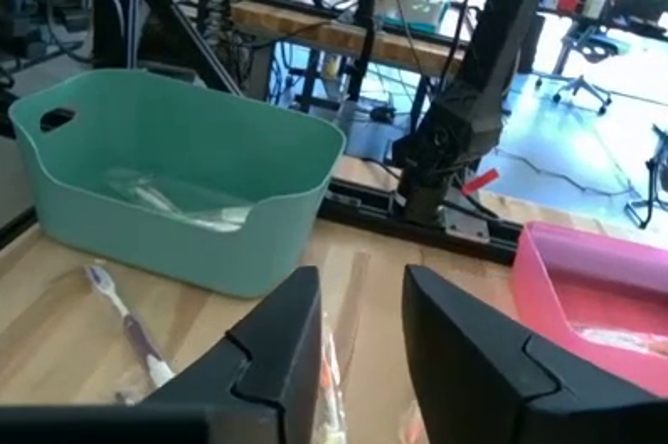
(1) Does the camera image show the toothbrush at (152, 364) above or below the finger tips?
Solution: Below
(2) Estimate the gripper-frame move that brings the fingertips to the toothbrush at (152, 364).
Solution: 5.2 in to the left, then 7.6 in down, then 9.1 in forward
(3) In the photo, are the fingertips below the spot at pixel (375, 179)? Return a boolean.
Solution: True
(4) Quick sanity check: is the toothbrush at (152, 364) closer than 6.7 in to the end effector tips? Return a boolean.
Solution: False
